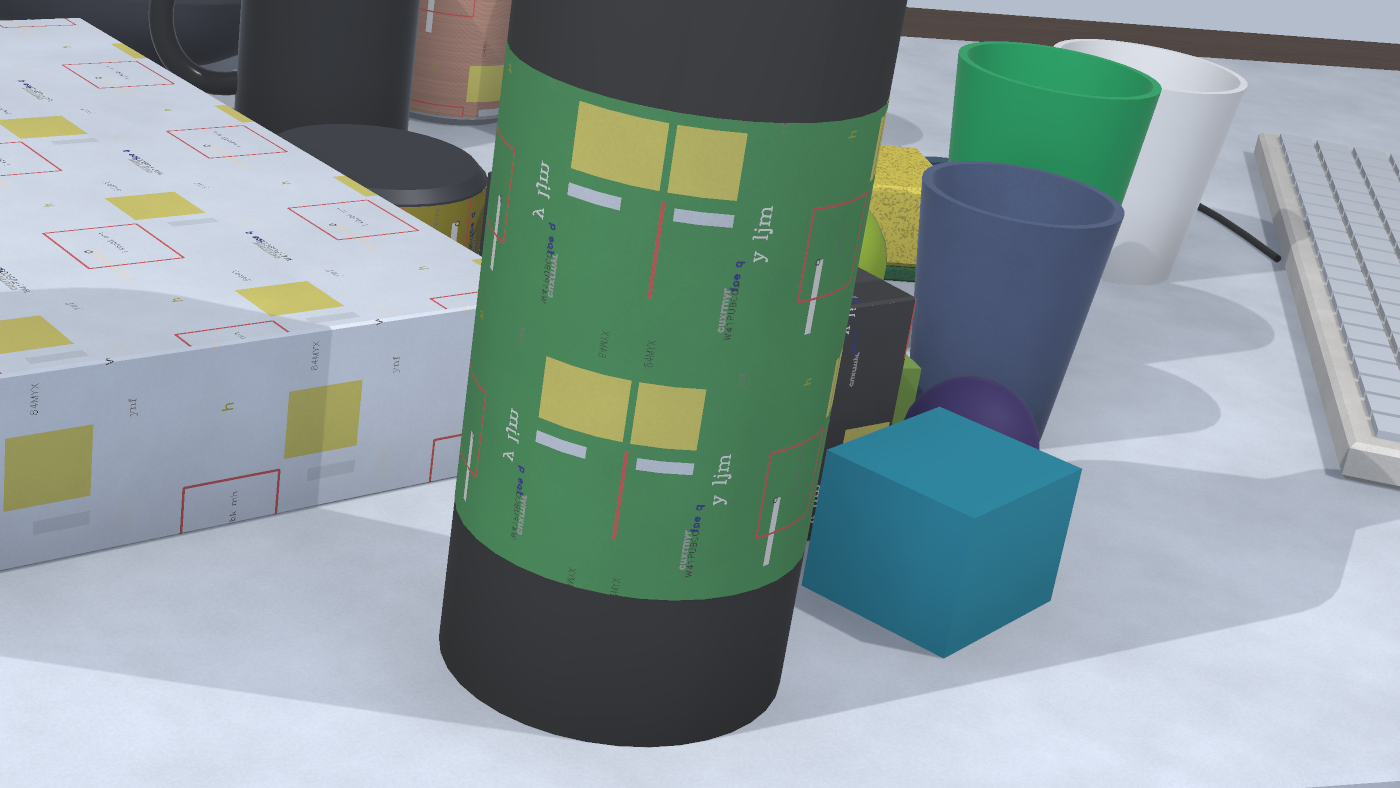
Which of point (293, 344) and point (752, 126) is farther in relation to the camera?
point (293, 344)

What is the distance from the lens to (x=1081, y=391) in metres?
0.767

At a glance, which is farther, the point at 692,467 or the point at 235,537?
the point at 235,537

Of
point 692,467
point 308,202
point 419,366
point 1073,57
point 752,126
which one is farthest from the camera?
point 1073,57

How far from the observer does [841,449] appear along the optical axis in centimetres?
58.1

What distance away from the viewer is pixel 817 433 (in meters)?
0.501

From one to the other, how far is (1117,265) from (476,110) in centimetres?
29.3

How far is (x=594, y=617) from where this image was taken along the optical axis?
1.615 feet

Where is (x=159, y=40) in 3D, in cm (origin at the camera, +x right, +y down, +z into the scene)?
(-22.2, -14.5, 87.3)

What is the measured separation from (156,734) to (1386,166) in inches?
30.77

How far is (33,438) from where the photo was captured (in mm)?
528

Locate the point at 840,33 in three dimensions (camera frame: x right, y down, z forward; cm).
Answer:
(3.0, -7.6, 44.9)

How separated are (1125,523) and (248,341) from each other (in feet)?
0.917

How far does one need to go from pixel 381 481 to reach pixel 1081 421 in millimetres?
261

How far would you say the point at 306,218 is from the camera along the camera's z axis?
0.652 metres

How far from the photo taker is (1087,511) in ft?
2.201

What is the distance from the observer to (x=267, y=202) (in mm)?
660
